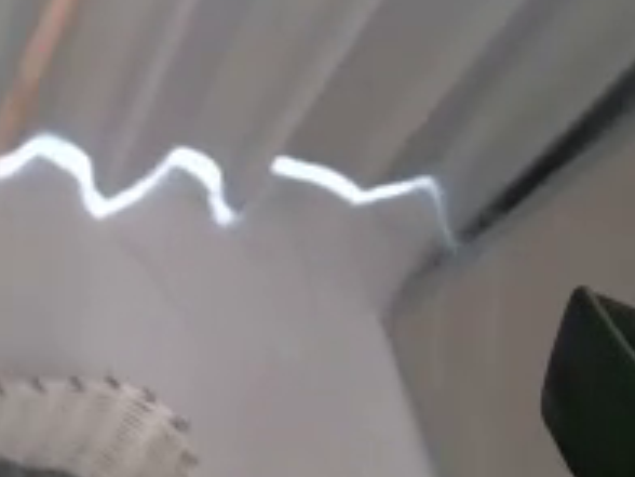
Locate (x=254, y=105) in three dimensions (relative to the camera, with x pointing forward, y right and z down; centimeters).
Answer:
(144.3, -9.0, -17.7)

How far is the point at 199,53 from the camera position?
1.324 metres

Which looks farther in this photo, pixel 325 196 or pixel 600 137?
pixel 325 196

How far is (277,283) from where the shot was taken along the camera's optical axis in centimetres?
153.2

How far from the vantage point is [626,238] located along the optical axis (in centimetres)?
129.2

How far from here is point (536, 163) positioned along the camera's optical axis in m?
1.609

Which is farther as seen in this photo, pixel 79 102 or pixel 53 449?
pixel 79 102

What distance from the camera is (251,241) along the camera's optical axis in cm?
154.9

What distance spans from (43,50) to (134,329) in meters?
0.412

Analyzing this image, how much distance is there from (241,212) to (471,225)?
0.368 metres

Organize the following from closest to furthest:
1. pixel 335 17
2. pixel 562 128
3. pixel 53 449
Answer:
1. pixel 53 449
2. pixel 335 17
3. pixel 562 128

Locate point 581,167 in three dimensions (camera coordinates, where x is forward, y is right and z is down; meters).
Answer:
(1.373, 0.306, -0.081)

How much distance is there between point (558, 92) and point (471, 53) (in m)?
0.163

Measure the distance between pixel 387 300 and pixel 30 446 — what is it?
0.809 meters

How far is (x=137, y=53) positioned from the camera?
1288mm

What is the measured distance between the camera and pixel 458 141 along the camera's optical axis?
1663 mm

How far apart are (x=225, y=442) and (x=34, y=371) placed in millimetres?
268

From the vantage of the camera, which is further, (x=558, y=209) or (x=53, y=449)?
(x=558, y=209)

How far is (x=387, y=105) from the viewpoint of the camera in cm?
154.3

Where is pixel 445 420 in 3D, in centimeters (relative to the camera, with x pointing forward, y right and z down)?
(148.6, 16.9, 25.0)

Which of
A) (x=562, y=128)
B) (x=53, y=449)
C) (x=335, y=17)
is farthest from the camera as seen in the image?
(x=562, y=128)

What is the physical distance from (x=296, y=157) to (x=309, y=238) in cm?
12.1

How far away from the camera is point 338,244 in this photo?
1620mm
